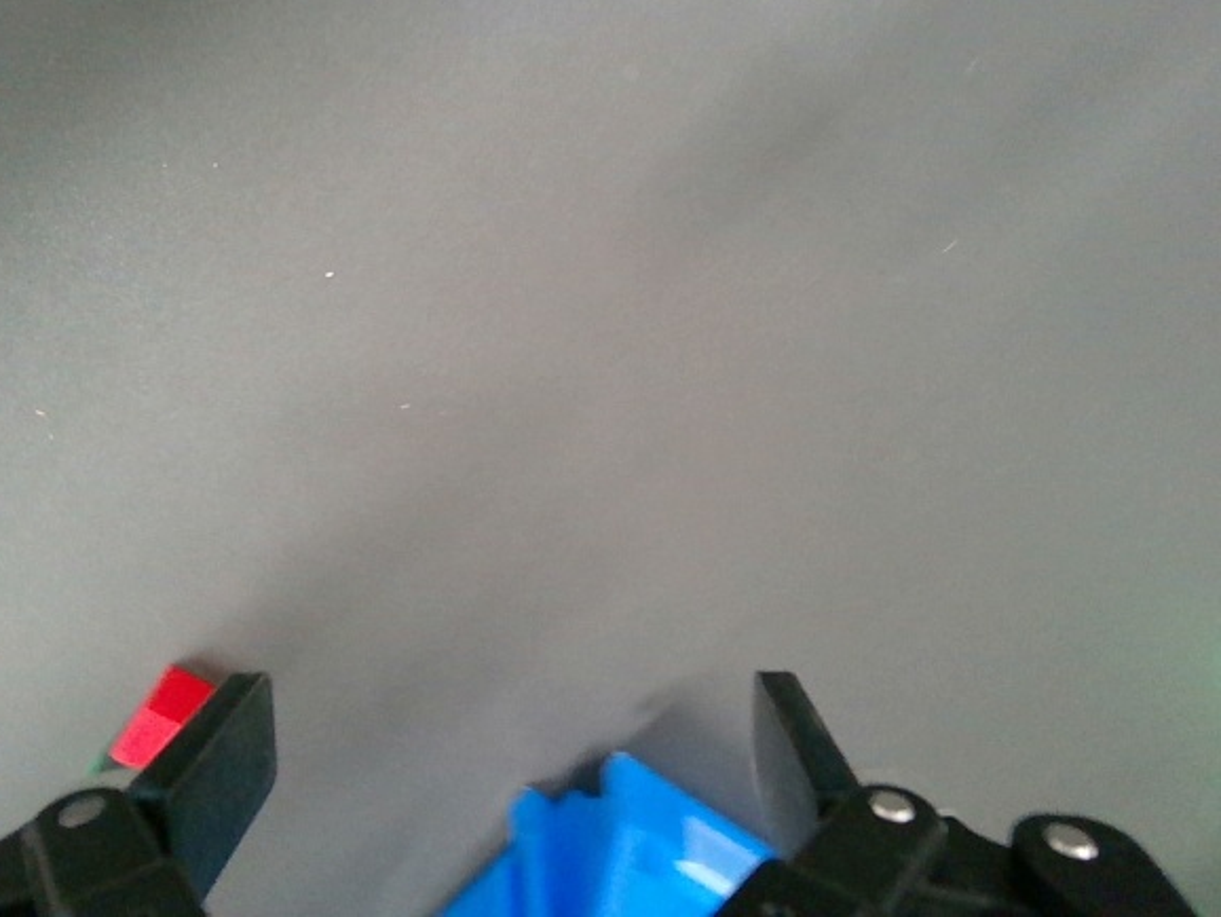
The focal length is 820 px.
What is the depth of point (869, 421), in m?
0.418
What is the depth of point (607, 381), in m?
0.394
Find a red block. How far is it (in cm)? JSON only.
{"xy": [180, 694], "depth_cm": 41.3}
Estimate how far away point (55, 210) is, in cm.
34.1
